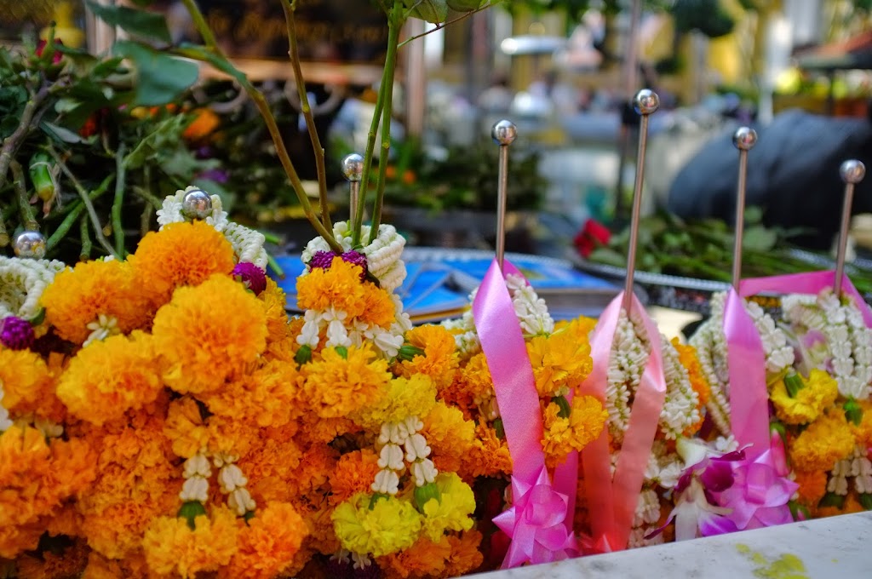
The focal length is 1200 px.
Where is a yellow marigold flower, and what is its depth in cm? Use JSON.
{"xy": [209, 334], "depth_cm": 59.8}
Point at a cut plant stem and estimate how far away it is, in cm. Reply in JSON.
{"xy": [387, 112], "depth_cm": 68.0}
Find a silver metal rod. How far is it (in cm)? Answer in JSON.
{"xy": [645, 110], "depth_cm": 73.2}
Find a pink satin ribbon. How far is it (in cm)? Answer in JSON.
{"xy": [522, 432], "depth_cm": 70.0}
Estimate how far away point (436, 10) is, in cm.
64.6
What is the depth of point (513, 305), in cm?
72.9
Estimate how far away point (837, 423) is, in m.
0.793
